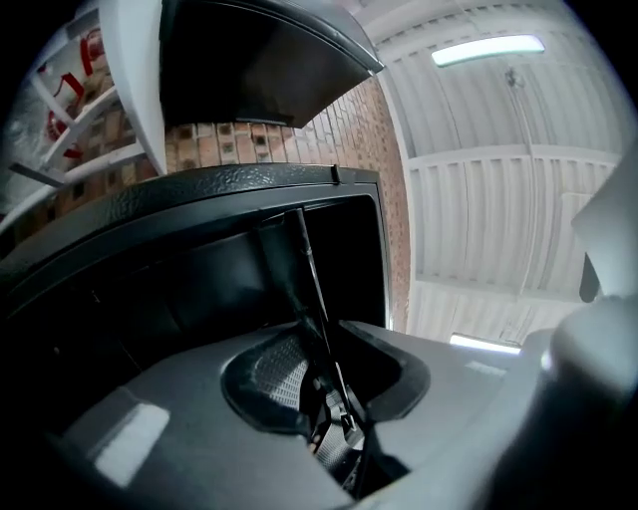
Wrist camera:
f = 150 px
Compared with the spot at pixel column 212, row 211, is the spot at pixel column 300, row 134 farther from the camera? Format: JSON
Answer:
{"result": true}
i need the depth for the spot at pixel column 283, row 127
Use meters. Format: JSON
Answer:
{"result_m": 0.478}
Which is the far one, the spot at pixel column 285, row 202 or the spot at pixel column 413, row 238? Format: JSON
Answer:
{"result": "spot at pixel column 413, row 238"}
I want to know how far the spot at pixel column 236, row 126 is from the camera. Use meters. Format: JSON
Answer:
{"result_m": 0.369}
